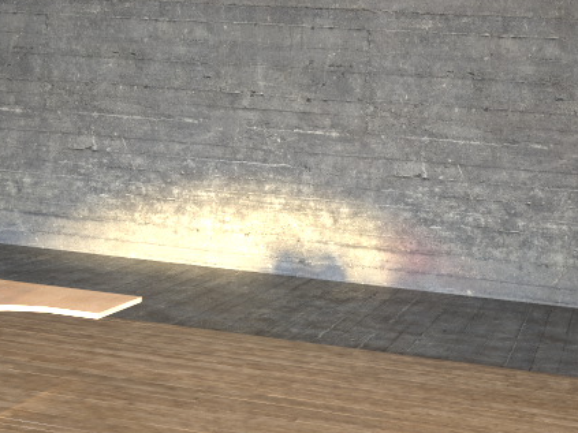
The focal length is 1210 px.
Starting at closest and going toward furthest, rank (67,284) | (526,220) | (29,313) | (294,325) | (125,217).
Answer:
(29,313)
(294,325)
(67,284)
(526,220)
(125,217)

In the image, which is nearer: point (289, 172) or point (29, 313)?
point (29, 313)

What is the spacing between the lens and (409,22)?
1000cm

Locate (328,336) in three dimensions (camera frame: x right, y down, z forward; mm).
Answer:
(256, 781, 7966)

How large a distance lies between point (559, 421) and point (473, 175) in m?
4.24

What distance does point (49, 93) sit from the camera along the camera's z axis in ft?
35.8

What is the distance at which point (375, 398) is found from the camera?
6122 mm

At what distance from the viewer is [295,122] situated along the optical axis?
1033 centimetres

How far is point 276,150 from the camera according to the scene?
10390 mm

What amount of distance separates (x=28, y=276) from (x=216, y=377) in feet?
11.7

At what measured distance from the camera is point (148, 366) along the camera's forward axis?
6424 millimetres

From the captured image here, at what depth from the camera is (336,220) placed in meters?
10.3

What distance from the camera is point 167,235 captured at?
10.7 meters

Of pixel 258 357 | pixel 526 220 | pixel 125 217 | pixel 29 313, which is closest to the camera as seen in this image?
pixel 258 357

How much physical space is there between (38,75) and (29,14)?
574 millimetres

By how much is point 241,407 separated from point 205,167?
5027 millimetres

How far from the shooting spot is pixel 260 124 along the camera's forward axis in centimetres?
1041

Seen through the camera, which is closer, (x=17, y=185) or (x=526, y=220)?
(x=526, y=220)

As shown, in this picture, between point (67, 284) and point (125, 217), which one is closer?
point (67, 284)

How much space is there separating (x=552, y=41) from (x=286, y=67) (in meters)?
2.23

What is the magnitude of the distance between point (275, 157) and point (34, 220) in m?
2.38

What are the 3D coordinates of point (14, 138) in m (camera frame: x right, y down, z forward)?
(-2.54, -0.72, 11.05)

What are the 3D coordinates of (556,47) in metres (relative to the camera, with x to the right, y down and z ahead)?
(2.15, -1.37, 9.71)
